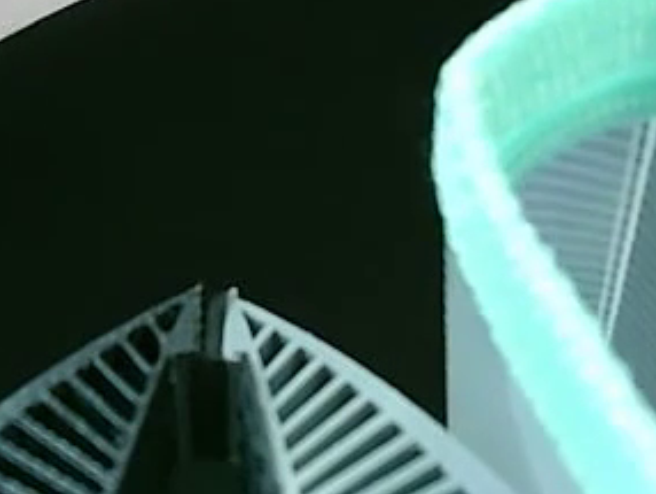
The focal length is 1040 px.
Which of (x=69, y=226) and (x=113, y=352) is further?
(x=69, y=226)

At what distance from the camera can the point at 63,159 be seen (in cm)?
34.5

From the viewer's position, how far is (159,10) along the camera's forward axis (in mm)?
371

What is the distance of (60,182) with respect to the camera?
1.120 ft

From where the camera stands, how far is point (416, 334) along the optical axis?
0.301 m

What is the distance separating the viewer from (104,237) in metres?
0.330

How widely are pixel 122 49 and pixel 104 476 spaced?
0.282m

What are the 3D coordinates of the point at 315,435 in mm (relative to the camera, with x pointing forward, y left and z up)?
(108, 1, -19)

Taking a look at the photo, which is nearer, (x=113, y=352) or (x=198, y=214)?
(x=113, y=352)

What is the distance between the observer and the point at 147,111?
350 mm

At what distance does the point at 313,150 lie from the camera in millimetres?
334

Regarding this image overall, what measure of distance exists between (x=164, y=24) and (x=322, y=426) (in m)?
0.282

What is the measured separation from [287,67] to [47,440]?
25.8 cm

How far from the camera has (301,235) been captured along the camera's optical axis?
1.047 ft

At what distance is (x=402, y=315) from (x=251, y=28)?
0.122 metres

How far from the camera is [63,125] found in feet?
1.155

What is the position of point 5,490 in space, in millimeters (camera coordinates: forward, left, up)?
(98, 30, -22)

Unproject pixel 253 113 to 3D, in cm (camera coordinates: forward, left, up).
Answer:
(34.3, 2.5, 4.4)

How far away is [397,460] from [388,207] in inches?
8.65

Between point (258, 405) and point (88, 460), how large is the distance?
1.9cm
